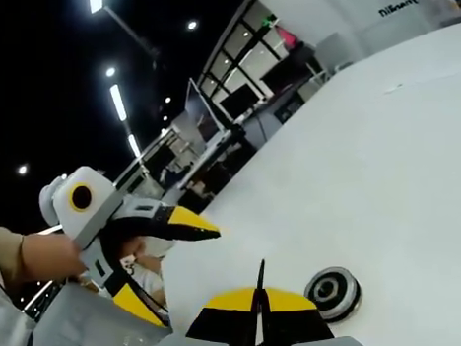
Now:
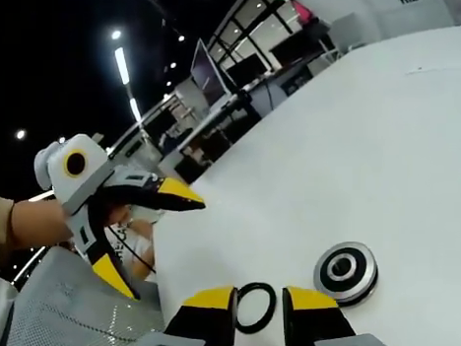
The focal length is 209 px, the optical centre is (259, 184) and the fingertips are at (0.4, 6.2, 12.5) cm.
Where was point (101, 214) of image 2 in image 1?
[115, 246]
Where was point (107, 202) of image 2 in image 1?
[119, 234]
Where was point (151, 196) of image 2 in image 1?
[161, 227]
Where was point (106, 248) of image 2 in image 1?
[126, 279]
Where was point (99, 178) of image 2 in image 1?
[108, 210]
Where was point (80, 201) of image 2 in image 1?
[91, 235]
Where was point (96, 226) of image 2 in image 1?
[111, 258]
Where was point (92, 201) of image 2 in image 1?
[103, 234]
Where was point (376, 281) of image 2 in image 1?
[359, 298]
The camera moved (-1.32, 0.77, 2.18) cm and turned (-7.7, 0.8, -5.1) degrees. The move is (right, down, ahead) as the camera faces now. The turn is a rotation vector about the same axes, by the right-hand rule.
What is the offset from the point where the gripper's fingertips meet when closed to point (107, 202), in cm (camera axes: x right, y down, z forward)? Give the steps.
In image 1: (119, 234)
Lens distortion: too large to triangulate
Depth by eye ≈ 19.0 cm
Right of the camera ≈ -17.1 cm
Down from the camera ≈ 2.0 cm
Offset = (right, down, depth) - fingertips = (-17.1, 2.0, 19.0) - (0.4, 6.2, 12.5) = (-17.5, -4.2, 6.5) cm
Between the fingers? no
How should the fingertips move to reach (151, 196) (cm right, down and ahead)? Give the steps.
In image 1: (161, 227)
Lens distortion: too large to triangulate
Depth by eye ≈ 17.8 cm
Right of the camera ≈ -10.2 cm
Down from the camera ≈ 1.1 cm
Offset = (right, down, depth) - fingertips = (-10.2, 1.1, 17.8) - (0.4, 6.2, 12.5) = (-10.6, -5.1, 5.3) cm
Between the fingers? no
